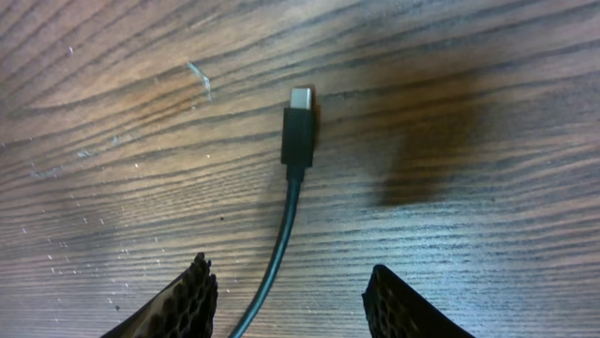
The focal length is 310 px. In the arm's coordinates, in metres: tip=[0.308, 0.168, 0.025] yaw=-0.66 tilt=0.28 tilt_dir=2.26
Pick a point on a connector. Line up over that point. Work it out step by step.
Connector: at (298, 114)
Going straight down, the gripper lands at: (319, 224)
Offset right in the picture ~ -0.008 m
Offset up in the picture ~ 0.046 m
Picture right, in the arm's axes = (cos(yaw), sin(yaw)) = (cos(-0.66), sin(-0.66)) = (0.790, -0.613)
Picture up, in the arm's axes = (-sin(yaw), cos(yaw)) = (0.613, 0.790)
Move = offset right * picture right + offset up * picture up = -0.008 * (0.790, -0.613) + 0.046 * (0.613, 0.790) = (0.022, 0.041) m
Target = tip + move = (0.308, 0.168) + (0.022, 0.041) = (0.330, 0.209) m
Length of the move = sqrt(0.022**2 + 0.041**2) = 0.047 m
Lined up before the move (within 0.02 m)? 0.047 >= 0.02, so no
